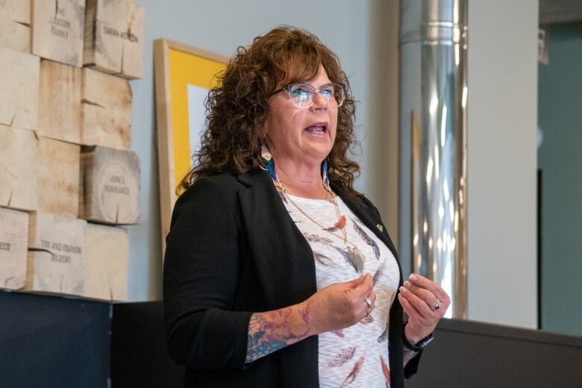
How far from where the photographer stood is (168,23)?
6.65 meters

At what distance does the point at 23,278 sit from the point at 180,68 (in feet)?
4.89

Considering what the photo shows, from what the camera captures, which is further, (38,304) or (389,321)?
(38,304)

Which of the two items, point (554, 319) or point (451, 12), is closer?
point (451, 12)

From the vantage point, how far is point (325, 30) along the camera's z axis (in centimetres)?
818

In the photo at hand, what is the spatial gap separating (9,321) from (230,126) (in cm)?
173

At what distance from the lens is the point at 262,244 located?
3379 millimetres

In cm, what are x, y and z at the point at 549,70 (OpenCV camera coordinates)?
(186, -89, 1399)

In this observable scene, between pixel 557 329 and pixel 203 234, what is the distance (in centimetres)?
1055

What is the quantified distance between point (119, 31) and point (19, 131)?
76cm

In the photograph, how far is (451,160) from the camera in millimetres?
8008

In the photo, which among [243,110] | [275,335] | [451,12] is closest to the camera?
[275,335]

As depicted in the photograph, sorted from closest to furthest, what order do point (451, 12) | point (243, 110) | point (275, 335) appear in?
point (275, 335) → point (243, 110) → point (451, 12)

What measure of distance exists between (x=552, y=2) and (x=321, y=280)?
8507 millimetres

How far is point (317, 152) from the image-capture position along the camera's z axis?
3758mm

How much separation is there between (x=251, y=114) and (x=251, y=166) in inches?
4.8

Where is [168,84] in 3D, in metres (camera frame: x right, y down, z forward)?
(-0.41, -0.36, 6.46)

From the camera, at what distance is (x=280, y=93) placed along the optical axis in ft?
12.4

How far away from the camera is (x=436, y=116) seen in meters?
7.99

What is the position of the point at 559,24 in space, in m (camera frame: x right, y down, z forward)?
(1.86, -1.17, 13.48)

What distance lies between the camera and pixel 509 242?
9.68 m

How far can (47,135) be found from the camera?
5.60m
